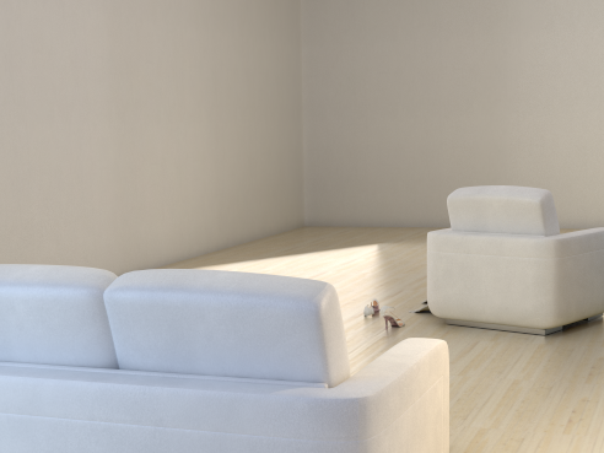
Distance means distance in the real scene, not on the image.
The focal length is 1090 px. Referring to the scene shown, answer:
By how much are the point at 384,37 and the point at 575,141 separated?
8.33ft

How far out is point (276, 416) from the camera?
9.00 feet

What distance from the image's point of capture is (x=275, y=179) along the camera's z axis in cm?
1277

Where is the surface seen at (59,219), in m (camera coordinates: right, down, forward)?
(-1.88, -0.06, 8.36)

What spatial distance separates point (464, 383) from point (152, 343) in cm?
260

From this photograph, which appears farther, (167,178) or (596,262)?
(167,178)

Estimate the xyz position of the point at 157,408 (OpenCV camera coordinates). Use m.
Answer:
(-0.38, 0.48, 2.86)

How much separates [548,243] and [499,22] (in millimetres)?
6998

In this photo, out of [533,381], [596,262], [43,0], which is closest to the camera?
[533,381]

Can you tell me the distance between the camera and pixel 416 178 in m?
13.2

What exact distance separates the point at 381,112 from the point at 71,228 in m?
5.69

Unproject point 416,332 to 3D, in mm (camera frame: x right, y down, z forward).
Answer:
(689, 637, 6574)

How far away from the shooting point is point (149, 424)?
9.42 ft

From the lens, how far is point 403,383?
2.96 metres

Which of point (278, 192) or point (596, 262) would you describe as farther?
point (278, 192)

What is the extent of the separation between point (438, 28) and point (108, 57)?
5.12 metres

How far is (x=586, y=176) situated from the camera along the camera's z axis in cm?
1258

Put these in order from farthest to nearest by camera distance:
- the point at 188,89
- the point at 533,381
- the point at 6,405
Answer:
1. the point at 188,89
2. the point at 533,381
3. the point at 6,405

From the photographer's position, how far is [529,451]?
4138 millimetres

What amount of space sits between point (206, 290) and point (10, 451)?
0.76m

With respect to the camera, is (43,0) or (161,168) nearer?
(43,0)

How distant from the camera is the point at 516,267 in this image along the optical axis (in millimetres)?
6347

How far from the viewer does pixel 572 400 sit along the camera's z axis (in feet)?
16.0
